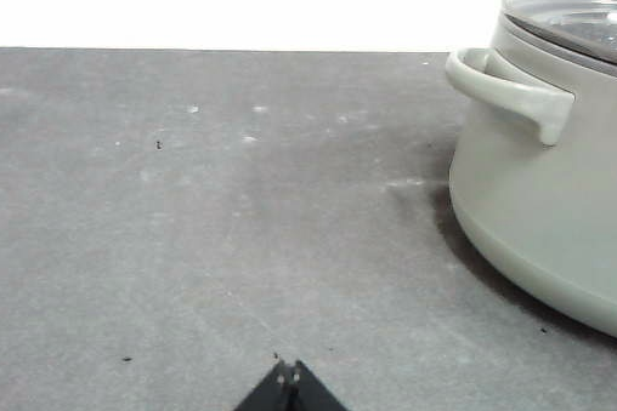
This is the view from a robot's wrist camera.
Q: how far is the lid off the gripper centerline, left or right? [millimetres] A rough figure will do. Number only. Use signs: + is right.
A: 207
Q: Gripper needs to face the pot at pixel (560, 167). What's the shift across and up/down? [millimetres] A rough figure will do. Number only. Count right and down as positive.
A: 126, -25
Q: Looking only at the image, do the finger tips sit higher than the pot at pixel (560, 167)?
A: No.
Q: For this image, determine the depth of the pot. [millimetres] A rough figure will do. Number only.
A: 258
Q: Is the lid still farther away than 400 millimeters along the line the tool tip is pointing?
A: No.
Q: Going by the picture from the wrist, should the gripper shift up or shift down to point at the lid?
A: up
